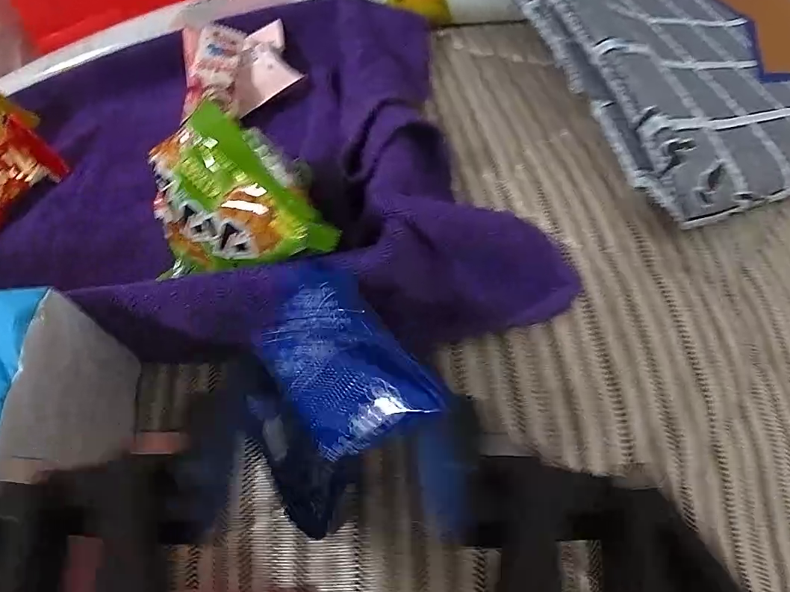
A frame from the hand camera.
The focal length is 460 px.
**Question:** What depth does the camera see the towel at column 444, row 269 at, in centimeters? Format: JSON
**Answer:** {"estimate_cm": 12.5}

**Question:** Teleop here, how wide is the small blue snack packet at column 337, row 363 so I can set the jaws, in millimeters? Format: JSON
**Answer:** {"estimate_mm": 26}

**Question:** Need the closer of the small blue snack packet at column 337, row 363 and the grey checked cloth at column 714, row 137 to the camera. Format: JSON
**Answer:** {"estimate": "small blue snack packet"}

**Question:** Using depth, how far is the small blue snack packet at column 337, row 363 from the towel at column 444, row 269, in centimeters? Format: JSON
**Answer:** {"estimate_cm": 4.8}

